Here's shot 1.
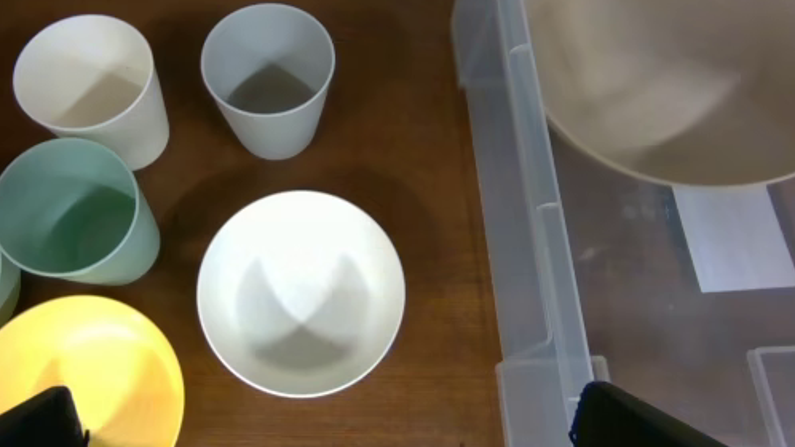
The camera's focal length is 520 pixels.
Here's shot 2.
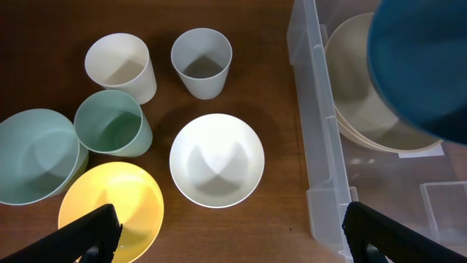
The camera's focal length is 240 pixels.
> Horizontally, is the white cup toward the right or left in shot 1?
Left
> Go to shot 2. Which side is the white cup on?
Left
